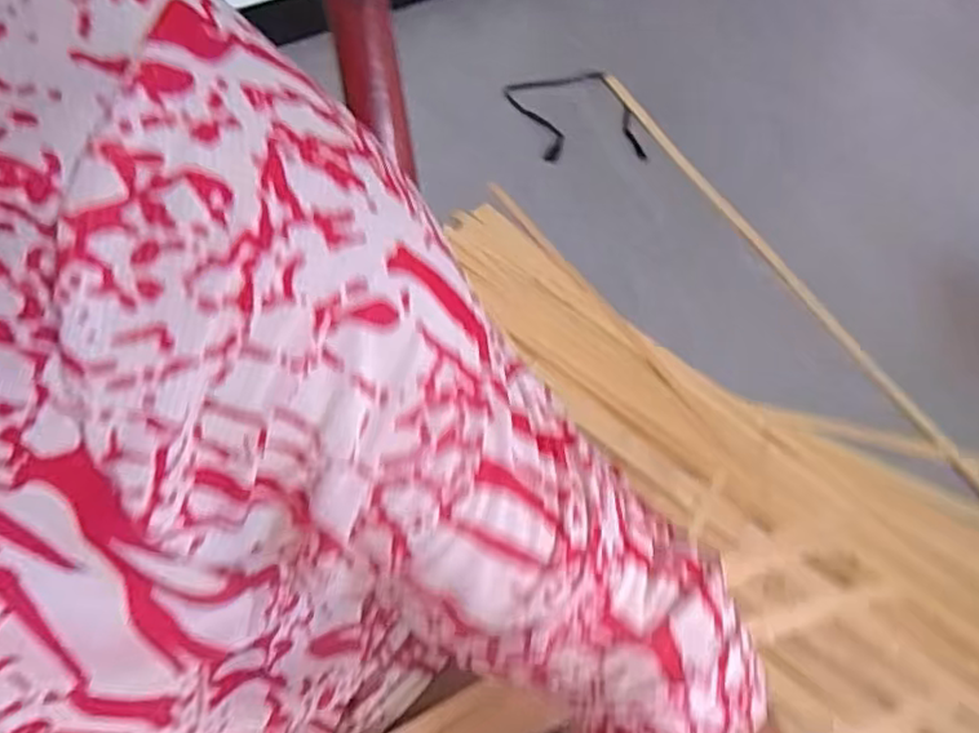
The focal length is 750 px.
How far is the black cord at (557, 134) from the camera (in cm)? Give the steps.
Opposite edges: (503, 87), (646, 162)
Actual size ≈ 28.7 cm
Apparent size = √((646 − 503)² + (162 − 87)²) = 161 px
Depth = focal length × actual size / apparent size = 750 × 28.7 / 161 = 133.7 cm
